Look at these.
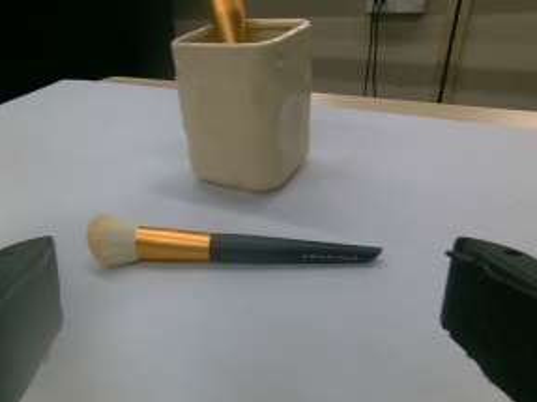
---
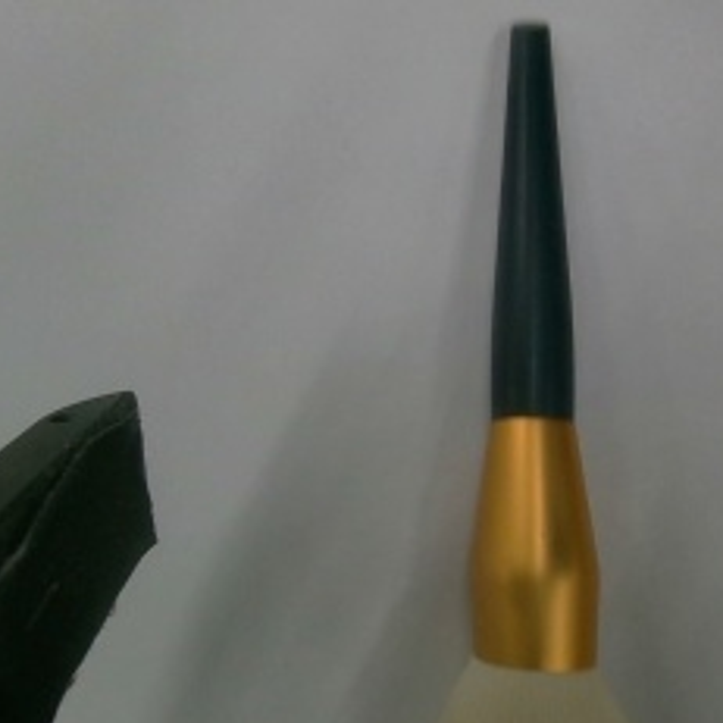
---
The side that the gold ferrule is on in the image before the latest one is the left.
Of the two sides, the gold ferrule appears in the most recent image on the right.
